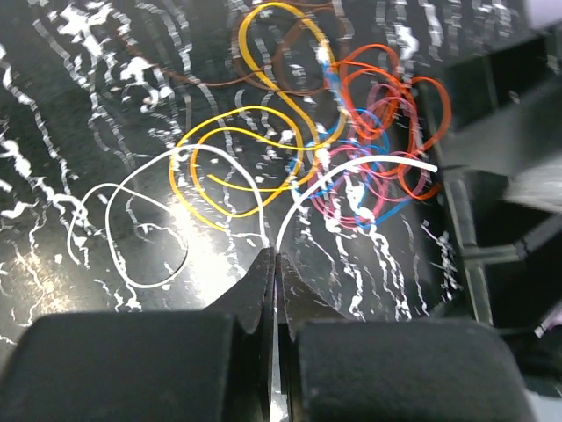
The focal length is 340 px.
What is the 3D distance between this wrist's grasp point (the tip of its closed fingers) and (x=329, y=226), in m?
0.24

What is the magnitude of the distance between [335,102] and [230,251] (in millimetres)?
200

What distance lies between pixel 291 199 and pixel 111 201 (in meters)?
0.17

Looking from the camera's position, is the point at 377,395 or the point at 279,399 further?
the point at 279,399

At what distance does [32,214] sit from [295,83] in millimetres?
268

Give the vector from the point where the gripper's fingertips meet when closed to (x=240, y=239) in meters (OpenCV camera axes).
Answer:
(-0.040, 0.006, 0.194)

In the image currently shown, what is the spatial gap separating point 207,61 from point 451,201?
32.4 cm

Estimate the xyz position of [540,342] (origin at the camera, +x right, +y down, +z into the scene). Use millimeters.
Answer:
(321, 159, 421)

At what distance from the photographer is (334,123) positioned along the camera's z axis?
0.38 metres

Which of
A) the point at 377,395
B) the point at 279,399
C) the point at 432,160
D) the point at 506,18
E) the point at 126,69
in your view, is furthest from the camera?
the point at 506,18

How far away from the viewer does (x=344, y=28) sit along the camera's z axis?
0.38m

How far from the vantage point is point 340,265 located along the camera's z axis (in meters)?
0.40

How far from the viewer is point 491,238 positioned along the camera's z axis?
0.44m

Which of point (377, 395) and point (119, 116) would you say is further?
point (119, 116)

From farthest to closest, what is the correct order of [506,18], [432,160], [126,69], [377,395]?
1. [506,18]
2. [432,160]
3. [126,69]
4. [377,395]

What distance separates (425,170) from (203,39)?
31.0cm

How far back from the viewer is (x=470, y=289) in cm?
44.7

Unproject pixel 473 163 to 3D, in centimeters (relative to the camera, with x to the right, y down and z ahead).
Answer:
(12.5, -3.3, 22.2)

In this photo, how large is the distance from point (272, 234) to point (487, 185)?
339mm

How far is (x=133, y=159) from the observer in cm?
29.7

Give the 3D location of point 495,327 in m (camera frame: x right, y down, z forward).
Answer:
(0.021, 0.011, 0.034)

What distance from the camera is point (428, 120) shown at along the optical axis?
1.328 ft

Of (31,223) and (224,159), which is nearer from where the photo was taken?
(31,223)

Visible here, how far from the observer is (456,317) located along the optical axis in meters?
0.49

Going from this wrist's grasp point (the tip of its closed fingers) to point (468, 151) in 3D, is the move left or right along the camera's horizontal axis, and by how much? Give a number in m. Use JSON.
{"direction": "right", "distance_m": 0.123}

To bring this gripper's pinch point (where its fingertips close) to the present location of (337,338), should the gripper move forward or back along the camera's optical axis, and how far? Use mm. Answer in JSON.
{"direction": "back", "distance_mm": 114}

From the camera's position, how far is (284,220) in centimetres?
36.2
